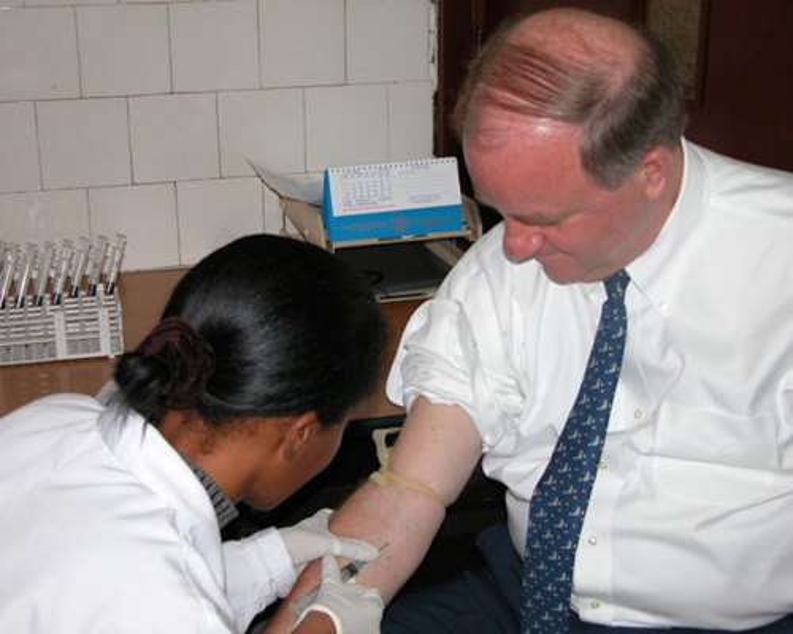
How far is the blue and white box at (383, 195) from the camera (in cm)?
234.8
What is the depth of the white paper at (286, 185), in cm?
242.8
